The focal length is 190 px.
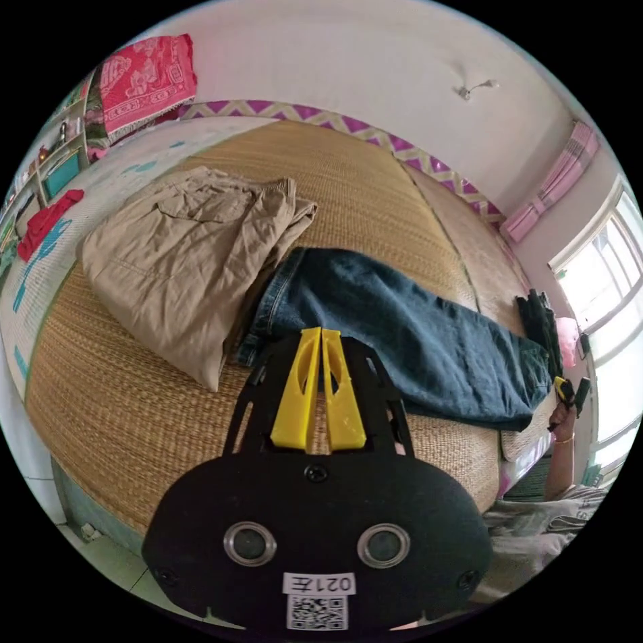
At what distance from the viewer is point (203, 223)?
0.298m

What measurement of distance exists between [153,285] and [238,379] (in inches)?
7.62

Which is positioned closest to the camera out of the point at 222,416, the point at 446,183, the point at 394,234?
the point at 222,416

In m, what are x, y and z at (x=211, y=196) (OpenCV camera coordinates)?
(-0.246, -0.282, 0.333)

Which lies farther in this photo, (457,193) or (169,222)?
(457,193)

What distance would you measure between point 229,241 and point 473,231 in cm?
161.2

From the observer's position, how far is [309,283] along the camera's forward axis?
1.042 ft

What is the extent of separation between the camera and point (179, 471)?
161 millimetres

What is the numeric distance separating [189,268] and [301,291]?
185 mm

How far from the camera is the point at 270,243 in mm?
315

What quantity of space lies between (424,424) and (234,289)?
40.4cm

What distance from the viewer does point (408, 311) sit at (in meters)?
0.362

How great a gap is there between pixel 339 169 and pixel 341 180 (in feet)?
0.488

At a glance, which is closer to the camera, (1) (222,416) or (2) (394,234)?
(1) (222,416)

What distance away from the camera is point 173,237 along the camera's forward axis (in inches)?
10.44

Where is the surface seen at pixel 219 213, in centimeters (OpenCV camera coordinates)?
(-20.3, -21.7, 31.4)

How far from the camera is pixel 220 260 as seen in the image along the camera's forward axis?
274 millimetres

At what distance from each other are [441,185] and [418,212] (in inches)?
65.13

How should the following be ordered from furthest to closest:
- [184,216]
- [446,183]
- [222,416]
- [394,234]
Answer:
[446,183], [394,234], [184,216], [222,416]

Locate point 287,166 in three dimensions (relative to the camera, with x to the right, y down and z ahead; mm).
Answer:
(-135, -607, 595)

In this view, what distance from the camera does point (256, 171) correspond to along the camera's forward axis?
527 millimetres

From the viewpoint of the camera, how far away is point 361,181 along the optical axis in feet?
2.271

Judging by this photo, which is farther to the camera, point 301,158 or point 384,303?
point 301,158
